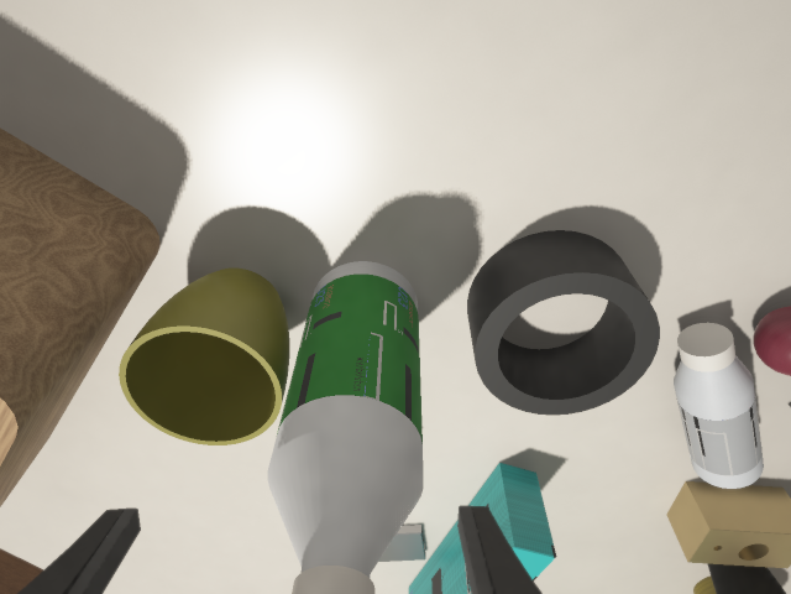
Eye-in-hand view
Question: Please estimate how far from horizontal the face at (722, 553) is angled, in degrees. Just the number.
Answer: 3

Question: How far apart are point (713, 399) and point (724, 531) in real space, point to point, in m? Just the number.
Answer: 0.14

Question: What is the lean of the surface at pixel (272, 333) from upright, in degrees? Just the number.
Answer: 5

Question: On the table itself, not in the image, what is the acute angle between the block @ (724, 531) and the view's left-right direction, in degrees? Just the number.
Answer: 4

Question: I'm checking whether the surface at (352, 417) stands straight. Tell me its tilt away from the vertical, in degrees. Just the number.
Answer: 0

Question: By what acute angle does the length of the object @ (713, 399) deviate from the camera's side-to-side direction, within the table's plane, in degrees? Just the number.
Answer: 66

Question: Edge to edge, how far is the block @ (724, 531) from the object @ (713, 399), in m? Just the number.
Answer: 0.04

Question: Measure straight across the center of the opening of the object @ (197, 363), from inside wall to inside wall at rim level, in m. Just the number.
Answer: 0.08

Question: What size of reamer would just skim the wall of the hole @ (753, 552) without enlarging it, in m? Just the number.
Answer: 0.02

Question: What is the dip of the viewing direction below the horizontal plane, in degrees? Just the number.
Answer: 56

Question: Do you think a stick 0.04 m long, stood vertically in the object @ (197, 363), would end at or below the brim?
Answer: yes

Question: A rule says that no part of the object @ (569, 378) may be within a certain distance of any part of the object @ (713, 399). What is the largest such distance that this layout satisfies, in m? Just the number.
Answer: 0.03

